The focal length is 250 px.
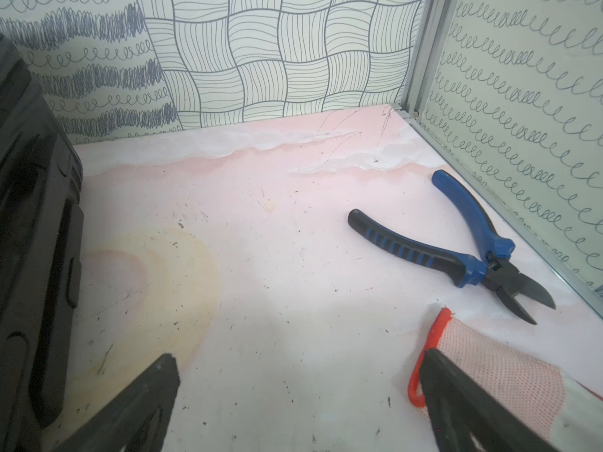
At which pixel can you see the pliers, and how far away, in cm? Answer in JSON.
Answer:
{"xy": [472, 270], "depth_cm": 19.2}

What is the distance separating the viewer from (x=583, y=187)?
25.3 cm

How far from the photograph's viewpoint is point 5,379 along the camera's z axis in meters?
0.107

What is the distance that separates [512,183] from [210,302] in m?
0.371

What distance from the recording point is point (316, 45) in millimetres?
369

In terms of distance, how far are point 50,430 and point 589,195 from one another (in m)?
0.458

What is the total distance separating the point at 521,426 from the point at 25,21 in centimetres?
51.4

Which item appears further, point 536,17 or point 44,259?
point 536,17

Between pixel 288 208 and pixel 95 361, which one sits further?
pixel 288 208

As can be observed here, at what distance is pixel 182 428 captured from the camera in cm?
14.7

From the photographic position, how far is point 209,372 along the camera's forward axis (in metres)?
0.167

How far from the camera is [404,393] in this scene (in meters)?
0.160

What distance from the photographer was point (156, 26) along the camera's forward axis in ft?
1.034

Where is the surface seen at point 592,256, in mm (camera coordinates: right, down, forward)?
(285, 28, 256)

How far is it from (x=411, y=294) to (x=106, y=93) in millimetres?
452

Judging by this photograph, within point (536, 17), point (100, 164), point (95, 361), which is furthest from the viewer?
point (100, 164)

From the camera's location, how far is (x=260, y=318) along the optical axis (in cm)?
19.1

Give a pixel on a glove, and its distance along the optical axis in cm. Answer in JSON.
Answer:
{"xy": [504, 375], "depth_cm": 15.0}

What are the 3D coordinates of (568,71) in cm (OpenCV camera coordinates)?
(25.5, -13.8, 24.8)
